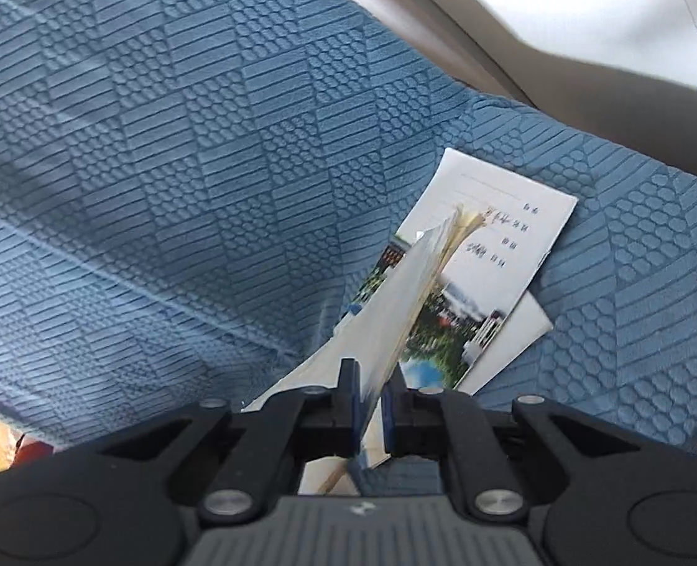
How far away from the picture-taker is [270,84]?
1.227ft

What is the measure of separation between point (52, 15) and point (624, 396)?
51.0 centimetres

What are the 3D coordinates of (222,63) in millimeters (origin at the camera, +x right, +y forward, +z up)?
(-110, 353, 186)

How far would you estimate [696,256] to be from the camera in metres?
0.216

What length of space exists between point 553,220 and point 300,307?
291mm

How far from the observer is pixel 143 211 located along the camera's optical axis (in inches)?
15.97

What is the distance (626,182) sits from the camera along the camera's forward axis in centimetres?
26.4

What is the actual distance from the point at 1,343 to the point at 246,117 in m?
0.378

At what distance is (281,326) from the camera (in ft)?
1.670

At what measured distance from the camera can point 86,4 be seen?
28.7cm

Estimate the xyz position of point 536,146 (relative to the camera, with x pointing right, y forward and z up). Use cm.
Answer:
(14.7, 32.9, 10.6)

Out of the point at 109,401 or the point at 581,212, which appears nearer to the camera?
the point at 581,212

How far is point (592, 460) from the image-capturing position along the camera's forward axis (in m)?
0.061

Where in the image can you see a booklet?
(400, 303)

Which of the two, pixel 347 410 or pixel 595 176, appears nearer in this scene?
pixel 347 410

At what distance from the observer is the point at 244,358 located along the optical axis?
511mm

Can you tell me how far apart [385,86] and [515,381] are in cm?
28.0
